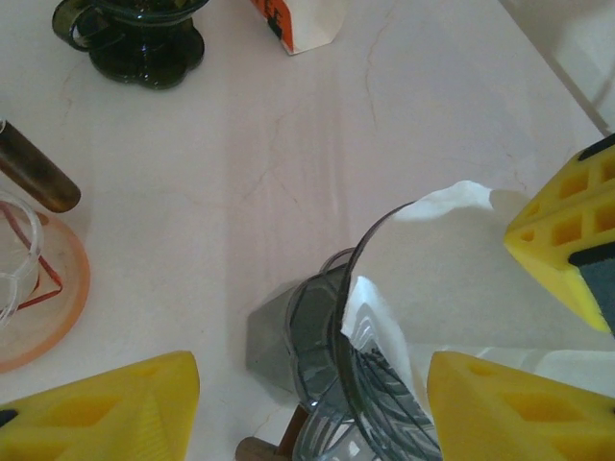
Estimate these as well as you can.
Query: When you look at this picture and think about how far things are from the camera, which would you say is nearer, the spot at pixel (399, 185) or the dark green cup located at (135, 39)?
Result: the dark green cup located at (135, 39)
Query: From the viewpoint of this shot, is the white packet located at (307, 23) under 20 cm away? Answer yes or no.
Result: no
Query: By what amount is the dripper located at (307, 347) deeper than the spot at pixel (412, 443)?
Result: approximately 6.5 cm
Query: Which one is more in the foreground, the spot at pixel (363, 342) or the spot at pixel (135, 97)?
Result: the spot at pixel (363, 342)
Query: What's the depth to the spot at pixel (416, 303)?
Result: approximately 13.7 cm
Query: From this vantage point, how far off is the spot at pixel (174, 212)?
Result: approximately 28.7 cm
